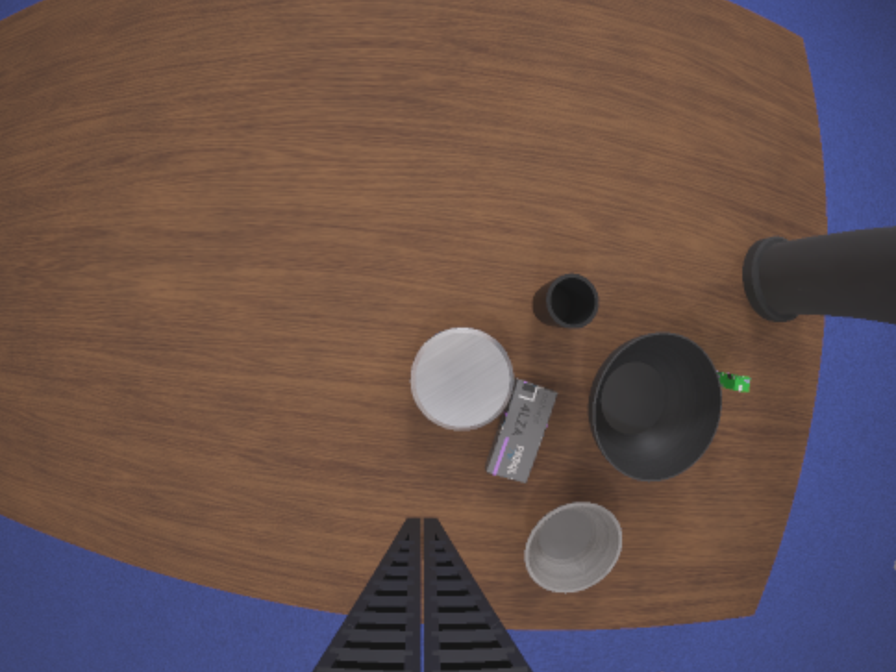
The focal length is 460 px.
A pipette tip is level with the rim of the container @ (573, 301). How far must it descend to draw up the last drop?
6.0 cm

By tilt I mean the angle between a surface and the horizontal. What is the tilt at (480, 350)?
1 deg

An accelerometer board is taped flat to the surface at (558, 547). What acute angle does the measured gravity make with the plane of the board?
89 deg

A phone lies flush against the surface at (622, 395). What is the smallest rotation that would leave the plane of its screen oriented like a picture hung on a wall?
90 deg

